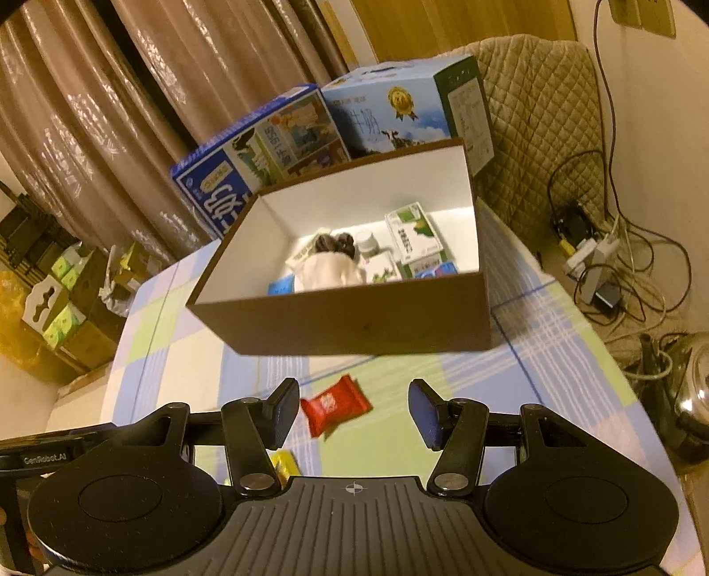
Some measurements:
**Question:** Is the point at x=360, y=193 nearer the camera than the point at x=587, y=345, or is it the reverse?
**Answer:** The point at x=587, y=345

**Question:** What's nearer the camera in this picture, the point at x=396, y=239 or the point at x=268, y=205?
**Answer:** The point at x=396, y=239

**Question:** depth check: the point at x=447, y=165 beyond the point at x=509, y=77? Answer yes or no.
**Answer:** No

